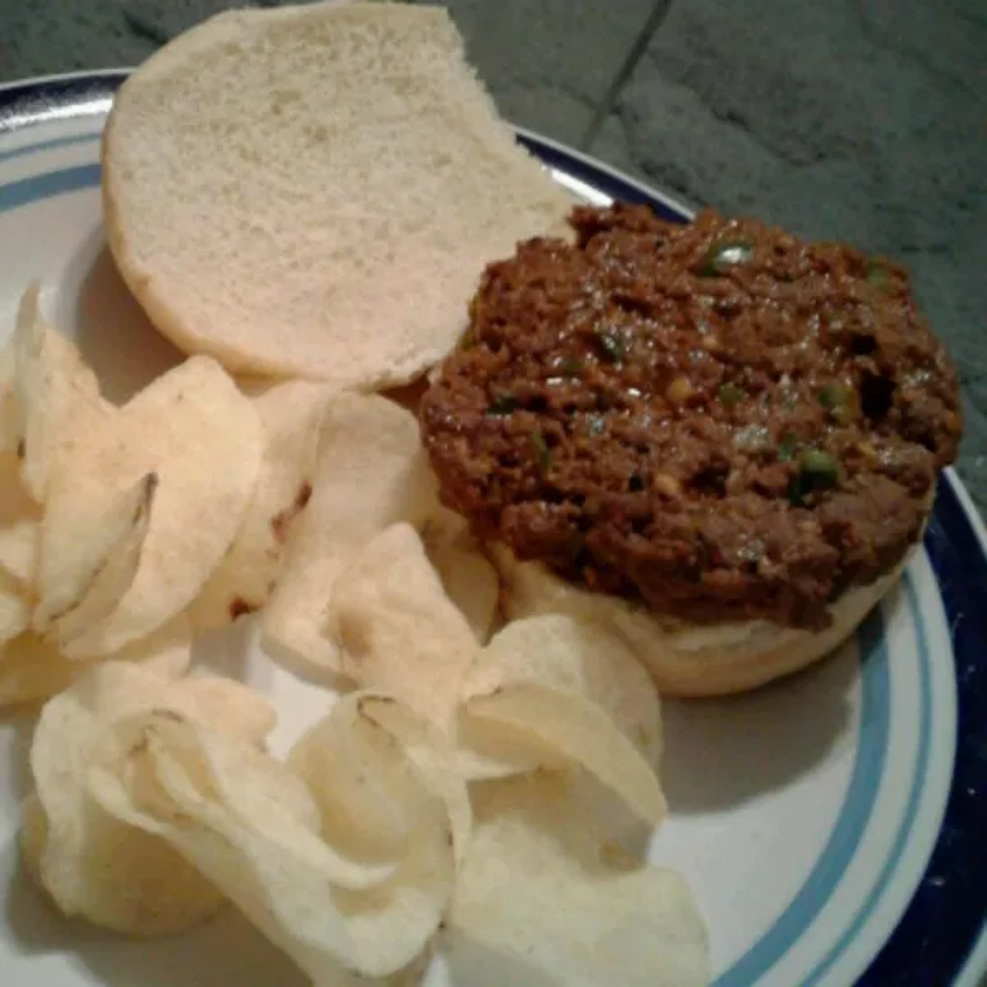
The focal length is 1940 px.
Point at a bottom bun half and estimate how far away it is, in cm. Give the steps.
Location: (688, 642)
Opposite edges: (504, 606), (843, 642)
Span in pixels = √((843 − 504)² + (642 − 606)²) = 341 px
Physical span ≈ 6.6 cm
Depth = focal length × physical span / span in pixels = 1940 × 6.6 / 341 = 37.5 cm
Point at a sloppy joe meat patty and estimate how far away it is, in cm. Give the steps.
Location: (698, 413)
Opposite edges: (431, 389), (954, 443)
Span in pixels = √((954 − 431)² + (443 − 389)²) = 526 px
Physical span ≈ 10.2 cm
Depth = focal length × physical span / span in pixels = 1940 × 10.2 / 526 = 37.6 cm
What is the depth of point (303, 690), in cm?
38.3
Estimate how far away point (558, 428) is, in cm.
37.3
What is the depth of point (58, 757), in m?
0.333
